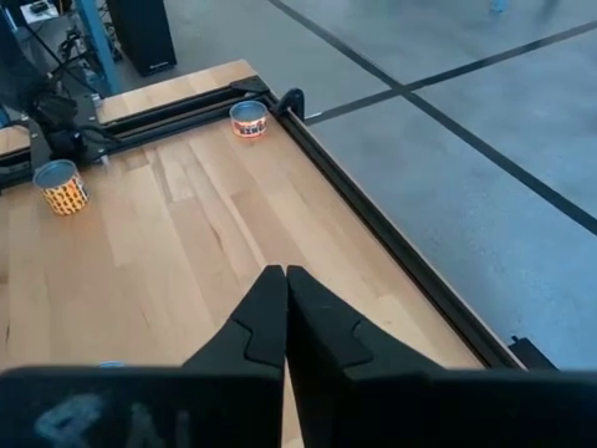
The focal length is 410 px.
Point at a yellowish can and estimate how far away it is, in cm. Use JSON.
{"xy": [57, 179], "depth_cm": 59.8}
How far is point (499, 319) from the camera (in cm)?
131.7
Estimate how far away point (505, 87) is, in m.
2.210
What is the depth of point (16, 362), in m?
0.469
